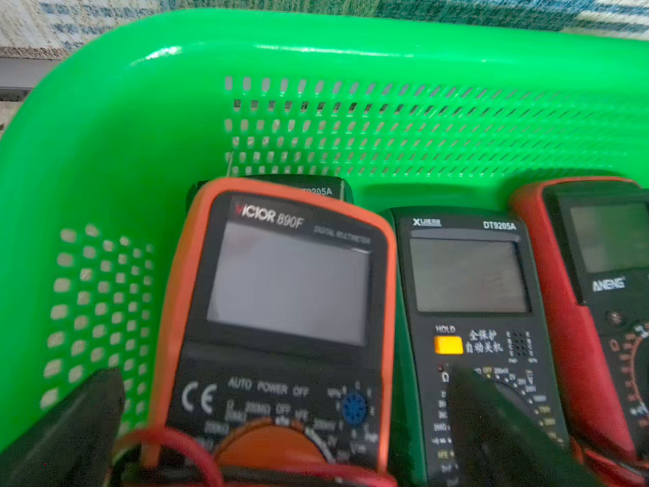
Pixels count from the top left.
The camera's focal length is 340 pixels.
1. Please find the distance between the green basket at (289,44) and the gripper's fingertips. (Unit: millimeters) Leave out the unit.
102
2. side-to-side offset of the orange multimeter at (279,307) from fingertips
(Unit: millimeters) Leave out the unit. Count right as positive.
-3
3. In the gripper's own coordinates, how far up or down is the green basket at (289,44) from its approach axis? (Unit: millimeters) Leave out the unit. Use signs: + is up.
77
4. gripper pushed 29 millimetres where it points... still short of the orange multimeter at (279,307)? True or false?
False.
